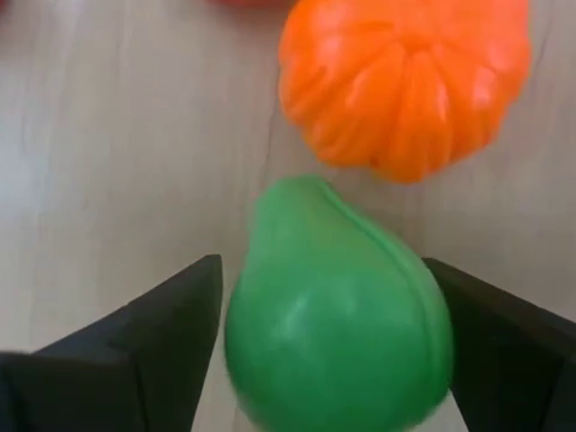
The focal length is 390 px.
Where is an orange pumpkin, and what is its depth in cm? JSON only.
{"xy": [408, 77], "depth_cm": 7.1}
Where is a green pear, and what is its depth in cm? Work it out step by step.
Location: (336, 317)
Edges: (231, 303), (445, 303)
Size in the image = 445 − 231 = 214 px
Real size ≈ 4.5 cm
Distance from the camera = focal length × real size ÷ size in the image = 390 × 4.5 ÷ 214 = 8.2 cm
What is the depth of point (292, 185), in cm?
10.7
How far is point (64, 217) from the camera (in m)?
0.123
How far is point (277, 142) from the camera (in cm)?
11.1
